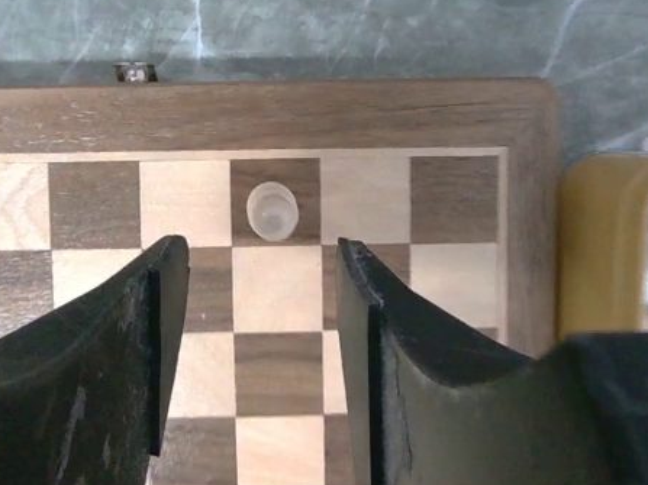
**Fingers closer to the board at (x=94, y=117) or the yellow tray at (x=587, y=249)?**
The board.

